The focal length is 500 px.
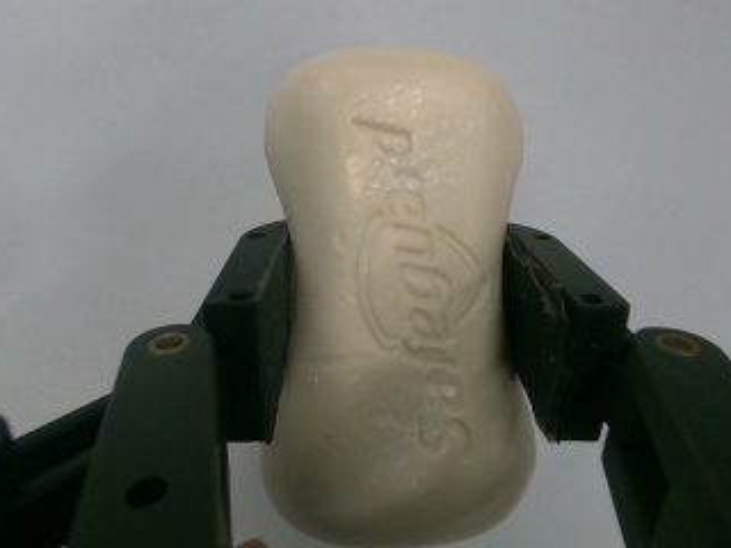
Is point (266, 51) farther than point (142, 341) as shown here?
Yes

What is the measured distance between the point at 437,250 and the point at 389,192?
1.4 cm

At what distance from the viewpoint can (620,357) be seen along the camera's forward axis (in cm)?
7.8

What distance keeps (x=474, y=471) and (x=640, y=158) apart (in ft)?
0.50

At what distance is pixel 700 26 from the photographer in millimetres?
206

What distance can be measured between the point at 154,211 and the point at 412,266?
3.99 inches

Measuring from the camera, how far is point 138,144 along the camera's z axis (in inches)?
6.34

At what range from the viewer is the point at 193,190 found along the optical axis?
161 millimetres

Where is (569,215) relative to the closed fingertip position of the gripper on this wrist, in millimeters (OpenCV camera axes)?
(70, -17, 72)

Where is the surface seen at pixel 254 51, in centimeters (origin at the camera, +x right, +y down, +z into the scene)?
(-3.9, -7.8, 17.4)

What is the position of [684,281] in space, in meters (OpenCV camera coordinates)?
(0.117, 0.003, 0.181)

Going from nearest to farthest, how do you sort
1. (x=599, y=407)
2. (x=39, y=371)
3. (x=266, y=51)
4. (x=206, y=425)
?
(x=206, y=425)
(x=599, y=407)
(x=39, y=371)
(x=266, y=51)

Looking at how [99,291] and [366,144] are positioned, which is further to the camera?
[99,291]

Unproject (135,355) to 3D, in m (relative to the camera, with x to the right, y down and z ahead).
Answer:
(-0.034, 0.012, 0.072)

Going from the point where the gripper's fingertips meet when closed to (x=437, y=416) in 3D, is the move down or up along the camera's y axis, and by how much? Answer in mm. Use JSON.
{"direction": "down", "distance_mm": 31}

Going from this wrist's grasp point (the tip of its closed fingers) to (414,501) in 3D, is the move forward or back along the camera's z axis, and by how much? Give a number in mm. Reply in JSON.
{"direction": "back", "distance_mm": 19}

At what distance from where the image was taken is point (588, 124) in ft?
0.62

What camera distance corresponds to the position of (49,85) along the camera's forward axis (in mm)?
160

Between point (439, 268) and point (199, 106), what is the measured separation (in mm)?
116

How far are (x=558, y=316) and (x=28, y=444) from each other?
0.260ft

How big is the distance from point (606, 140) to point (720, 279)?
0.220 feet

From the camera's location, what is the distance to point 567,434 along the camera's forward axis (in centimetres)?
8.3

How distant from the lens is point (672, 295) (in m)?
0.18

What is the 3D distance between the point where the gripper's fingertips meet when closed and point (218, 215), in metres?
0.07

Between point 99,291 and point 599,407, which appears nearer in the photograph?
point 599,407

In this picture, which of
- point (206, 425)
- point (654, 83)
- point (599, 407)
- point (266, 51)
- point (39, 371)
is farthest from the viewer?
point (654, 83)

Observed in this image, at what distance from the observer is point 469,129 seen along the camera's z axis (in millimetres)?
96
